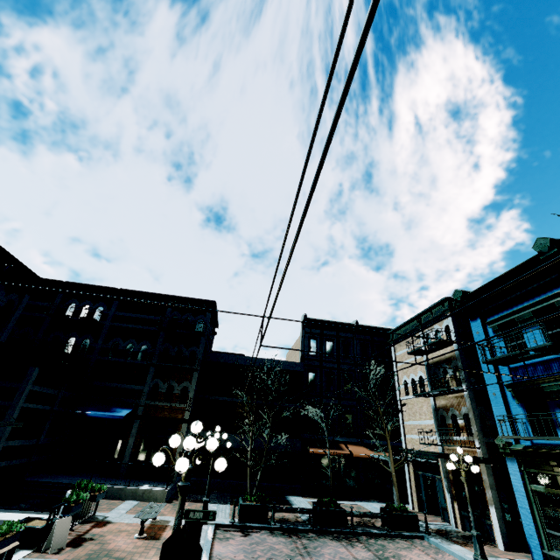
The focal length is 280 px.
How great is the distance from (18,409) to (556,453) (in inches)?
902

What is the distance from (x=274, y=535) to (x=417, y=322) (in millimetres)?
15315

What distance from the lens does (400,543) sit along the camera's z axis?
12.1 metres

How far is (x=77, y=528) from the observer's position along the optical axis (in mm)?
10383

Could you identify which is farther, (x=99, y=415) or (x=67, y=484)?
(x=99, y=415)

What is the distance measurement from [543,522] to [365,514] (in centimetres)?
695

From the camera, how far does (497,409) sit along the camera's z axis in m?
13.0

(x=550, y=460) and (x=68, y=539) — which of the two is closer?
(x=68, y=539)

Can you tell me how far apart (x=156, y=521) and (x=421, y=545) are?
11.4 metres

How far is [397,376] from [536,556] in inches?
469

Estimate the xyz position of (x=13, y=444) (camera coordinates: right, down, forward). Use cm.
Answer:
(-1301, 805, 1367)

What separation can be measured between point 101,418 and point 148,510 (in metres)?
9.30

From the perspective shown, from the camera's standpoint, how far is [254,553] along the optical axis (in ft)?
32.4

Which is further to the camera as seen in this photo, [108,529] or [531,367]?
[531,367]

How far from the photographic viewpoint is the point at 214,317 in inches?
988

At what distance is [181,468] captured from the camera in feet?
16.5

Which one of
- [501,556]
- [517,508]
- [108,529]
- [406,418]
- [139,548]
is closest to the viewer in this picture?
[139,548]

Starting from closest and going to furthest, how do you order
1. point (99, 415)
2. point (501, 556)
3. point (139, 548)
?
1. point (139, 548)
2. point (501, 556)
3. point (99, 415)

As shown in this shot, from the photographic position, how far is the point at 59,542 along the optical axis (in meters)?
8.54

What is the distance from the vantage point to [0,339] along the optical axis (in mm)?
13094

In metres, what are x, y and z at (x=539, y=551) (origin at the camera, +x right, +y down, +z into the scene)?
(9.65, 10.10, 10.41)

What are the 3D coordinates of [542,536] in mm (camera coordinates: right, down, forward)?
(9875, 9645, 10516)

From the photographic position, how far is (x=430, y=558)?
1080 centimetres
